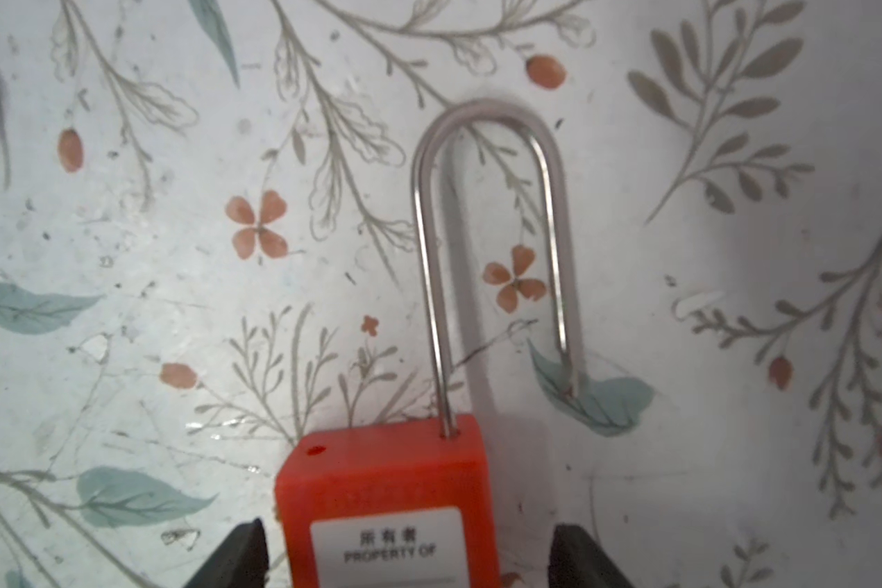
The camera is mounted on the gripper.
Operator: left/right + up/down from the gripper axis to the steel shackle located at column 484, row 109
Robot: 16 millimeters right, 75 millimeters up.
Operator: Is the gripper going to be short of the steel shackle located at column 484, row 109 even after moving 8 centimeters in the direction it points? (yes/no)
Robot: No.
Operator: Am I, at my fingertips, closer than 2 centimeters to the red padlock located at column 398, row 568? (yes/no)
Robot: Yes.
